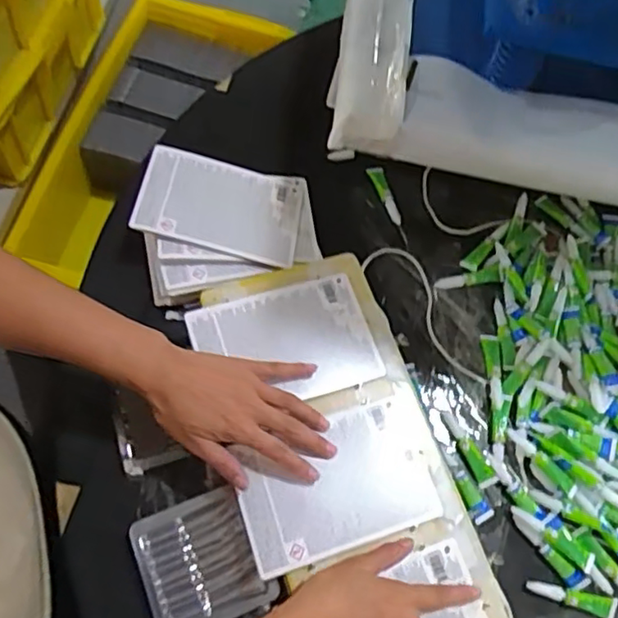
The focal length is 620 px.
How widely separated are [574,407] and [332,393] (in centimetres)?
24.4

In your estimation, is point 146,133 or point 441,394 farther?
point 146,133

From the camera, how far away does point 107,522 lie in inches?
21.85

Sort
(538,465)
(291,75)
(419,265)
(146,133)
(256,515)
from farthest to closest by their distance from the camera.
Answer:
(146,133) → (291,75) → (419,265) → (538,465) → (256,515)

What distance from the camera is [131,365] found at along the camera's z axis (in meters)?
0.497

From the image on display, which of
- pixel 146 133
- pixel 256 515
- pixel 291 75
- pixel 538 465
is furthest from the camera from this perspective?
pixel 146 133

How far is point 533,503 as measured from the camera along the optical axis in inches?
23.13

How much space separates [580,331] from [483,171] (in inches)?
7.94

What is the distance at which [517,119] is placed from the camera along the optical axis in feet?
1.894

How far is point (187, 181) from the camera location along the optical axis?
657mm

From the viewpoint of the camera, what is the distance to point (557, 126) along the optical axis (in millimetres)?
578

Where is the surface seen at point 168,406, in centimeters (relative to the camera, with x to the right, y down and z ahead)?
(-11.5, 7.9, 50.6)

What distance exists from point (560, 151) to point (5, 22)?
654 mm

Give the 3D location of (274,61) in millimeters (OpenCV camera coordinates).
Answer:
(-48, -347, 865)

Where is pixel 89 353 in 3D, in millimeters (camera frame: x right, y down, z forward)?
(-172, 35, 484)

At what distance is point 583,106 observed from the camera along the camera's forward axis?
1.912 feet

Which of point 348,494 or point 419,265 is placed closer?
point 348,494

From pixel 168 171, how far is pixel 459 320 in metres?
0.350

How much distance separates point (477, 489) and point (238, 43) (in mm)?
854

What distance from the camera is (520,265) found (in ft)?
2.268

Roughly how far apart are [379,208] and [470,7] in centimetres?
22.9

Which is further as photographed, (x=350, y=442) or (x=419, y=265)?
(x=419, y=265)

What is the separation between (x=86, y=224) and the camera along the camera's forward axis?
1.009 metres
